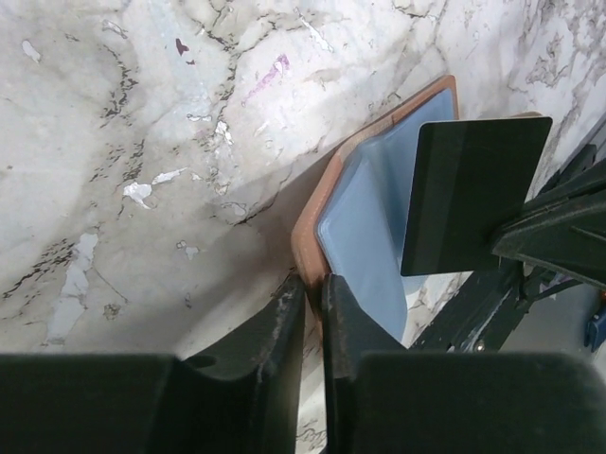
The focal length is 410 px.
How far is the surface at (x=160, y=279) from where the picture was taken in cm? Use a full sentence.
=> The image puts the surface at (x=160, y=279) at a depth of 14.2 cm.
Between the surface at (x=97, y=61) and the surface at (x=432, y=72), which is at greater depth? Use a full sentence.
=> Seen from the camera, of the surface at (x=97, y=61) and the surface at (x=432, y=72) the further one is the surface at (x=432, y=72).
in the picture how much farther away the surface at (x=433, y=280) is than the surface at (x=211, y=65)
(in cm) Use a full sentence.
=> From the camera, the surface at (x=433, y=280) is more distant than the surface at (x=211, y=65) by 13.1 cm.
Give me the depth of the surface at (x=86, y=100). (in cm) Use a full sentence.
=> The distance between the lens and the surface at (x=86, y=100) is 11.6 cm.
